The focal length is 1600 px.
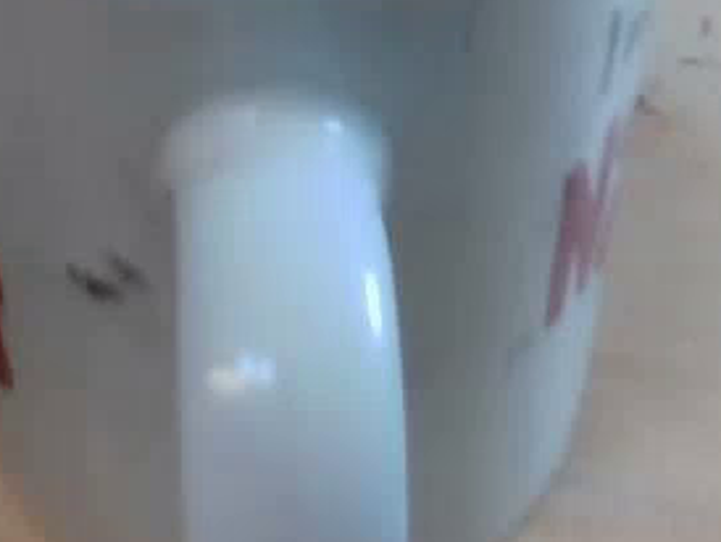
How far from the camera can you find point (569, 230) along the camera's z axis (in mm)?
162

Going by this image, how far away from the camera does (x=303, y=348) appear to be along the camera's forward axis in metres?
0.114

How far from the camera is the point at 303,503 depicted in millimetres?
113

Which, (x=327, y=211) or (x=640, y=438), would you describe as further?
(x=640, y=438)

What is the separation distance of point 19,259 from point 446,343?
0.138 feet

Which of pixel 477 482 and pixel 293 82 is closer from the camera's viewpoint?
pixel 293 82

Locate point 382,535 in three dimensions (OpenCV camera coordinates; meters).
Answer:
(0.002, 0.019, 0.116)

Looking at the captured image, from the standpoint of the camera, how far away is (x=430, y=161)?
5.46 inches

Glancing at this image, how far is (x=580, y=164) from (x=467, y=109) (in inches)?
0.86

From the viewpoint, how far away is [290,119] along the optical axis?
0.127 meters

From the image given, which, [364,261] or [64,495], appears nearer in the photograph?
[364,261]

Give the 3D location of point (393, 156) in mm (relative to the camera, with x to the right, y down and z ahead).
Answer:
(3, -10, 136)

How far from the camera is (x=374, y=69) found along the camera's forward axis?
12.9 cm

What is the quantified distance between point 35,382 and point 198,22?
56 millimetres

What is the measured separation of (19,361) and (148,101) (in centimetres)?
4.5

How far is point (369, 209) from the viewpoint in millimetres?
126

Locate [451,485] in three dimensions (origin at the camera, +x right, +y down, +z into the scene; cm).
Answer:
(1.0, 2.4, 17.7)

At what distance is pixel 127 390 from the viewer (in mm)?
155

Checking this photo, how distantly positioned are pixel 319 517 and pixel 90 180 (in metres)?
0.039

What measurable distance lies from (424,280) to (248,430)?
0.040 meters

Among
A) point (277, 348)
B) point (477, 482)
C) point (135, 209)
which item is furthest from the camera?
point (477, 482)

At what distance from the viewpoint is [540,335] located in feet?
0.557

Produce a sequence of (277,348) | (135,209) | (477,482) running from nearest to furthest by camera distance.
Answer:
(277,348) → (135,209) → (477,482)
